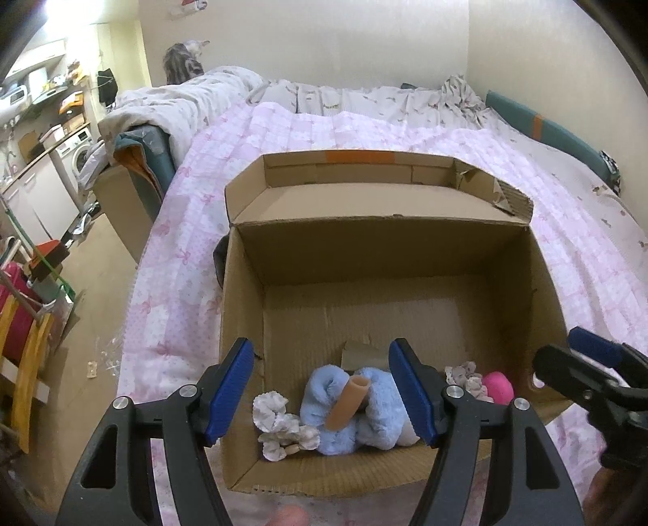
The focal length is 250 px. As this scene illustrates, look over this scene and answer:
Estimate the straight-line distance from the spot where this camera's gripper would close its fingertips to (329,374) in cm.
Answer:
7.8

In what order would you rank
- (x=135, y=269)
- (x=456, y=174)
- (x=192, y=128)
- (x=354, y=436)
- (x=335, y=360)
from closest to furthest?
(x=354, y=436) < (x=335, y=360) < (x=456, y=174) < (x=192, y=128) < (x=135, y=269)

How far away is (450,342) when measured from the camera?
9.26 inches

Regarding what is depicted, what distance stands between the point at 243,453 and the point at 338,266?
18.1 cm

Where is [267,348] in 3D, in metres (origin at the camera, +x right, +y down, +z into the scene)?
(-0.053, 0.073, 0.235)

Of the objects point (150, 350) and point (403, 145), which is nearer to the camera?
point (150, 350)

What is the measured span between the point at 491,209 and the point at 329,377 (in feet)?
0.76

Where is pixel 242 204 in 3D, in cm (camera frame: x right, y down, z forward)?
(-7.1, -6.4, 21.1)

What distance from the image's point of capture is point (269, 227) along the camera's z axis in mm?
180

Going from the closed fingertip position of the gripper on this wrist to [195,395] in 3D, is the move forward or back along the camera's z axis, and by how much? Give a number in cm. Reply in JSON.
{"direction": "back", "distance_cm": 6.1}

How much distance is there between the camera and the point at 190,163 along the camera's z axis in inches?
15.78

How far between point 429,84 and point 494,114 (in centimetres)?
50.8

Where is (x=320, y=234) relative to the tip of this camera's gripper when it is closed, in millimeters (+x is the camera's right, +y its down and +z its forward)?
(0, -67, 60)

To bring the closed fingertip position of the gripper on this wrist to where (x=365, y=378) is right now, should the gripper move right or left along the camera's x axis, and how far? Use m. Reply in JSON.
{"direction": "right", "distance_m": 0.035}

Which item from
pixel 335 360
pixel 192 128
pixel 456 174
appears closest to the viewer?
pixel 335 360

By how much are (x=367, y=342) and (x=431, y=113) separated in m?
1.19

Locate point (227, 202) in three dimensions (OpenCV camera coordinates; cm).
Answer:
(-7.1, -5.5, 17.4)

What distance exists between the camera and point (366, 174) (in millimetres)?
330

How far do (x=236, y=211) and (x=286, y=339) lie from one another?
130 mm

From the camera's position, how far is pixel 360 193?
250 millimetres

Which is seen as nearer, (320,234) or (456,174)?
(320,234)

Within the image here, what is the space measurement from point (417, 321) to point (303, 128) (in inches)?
25.89

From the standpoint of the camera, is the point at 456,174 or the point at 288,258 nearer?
the point at 288,258

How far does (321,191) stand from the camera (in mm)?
263

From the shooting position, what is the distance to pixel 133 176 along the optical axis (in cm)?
34.8

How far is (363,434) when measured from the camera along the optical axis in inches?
6.81

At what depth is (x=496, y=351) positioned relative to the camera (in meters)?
0.23
